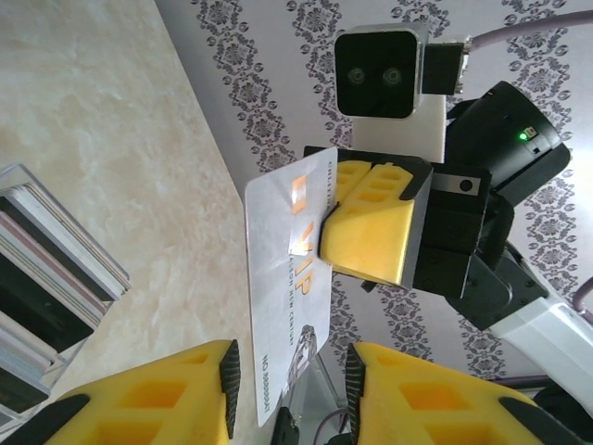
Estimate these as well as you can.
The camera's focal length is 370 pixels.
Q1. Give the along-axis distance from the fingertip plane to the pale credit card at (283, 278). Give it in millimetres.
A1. around 25 mm

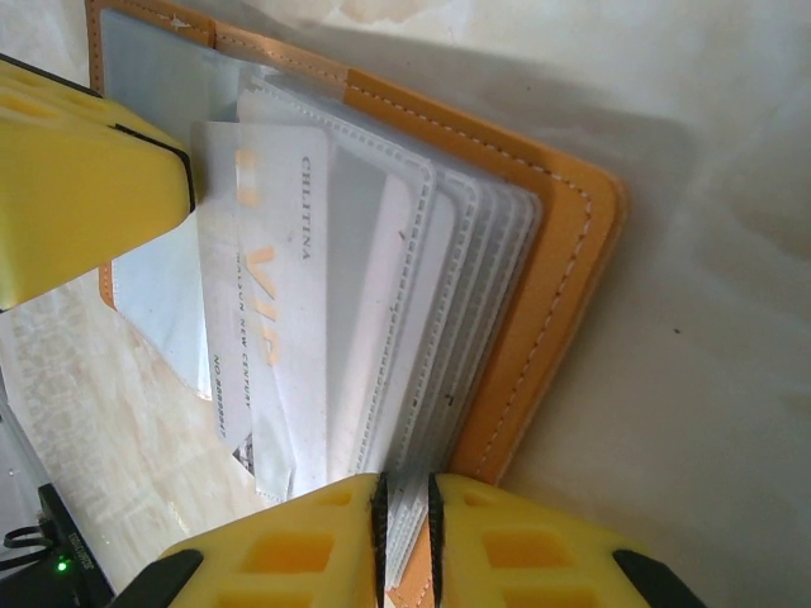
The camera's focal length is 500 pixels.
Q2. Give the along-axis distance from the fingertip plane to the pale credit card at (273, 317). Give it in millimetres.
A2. around 26 mm

